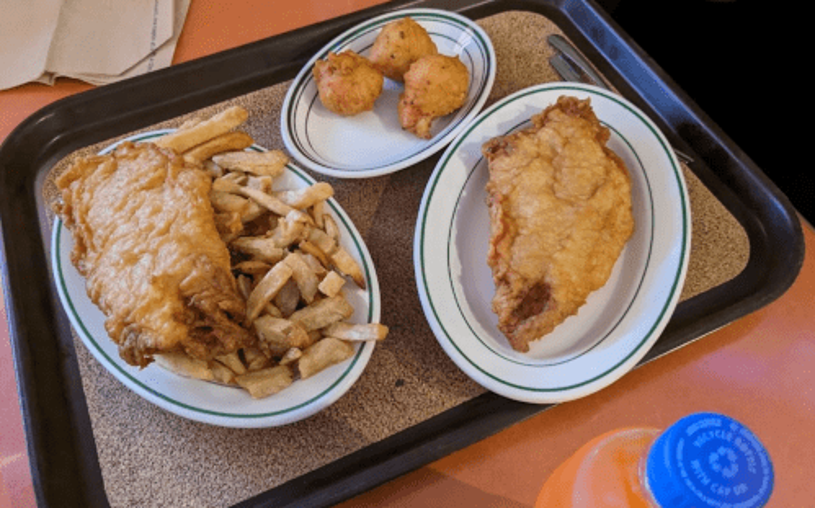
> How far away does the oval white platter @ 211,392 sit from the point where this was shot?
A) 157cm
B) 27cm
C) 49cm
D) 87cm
C) 49cm
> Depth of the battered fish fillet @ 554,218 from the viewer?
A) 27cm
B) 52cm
B) 52cm
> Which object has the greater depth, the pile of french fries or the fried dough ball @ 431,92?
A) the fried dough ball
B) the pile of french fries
A) the fried dough ball
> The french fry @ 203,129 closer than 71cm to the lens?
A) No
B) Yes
B) Yes
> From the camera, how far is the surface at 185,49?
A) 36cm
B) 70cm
B) 70cm
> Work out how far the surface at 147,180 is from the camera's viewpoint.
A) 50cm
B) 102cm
A) 50cm
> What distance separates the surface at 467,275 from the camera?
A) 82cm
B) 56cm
B) 56cm
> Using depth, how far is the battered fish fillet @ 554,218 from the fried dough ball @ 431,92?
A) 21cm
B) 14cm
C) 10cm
B) 14cm
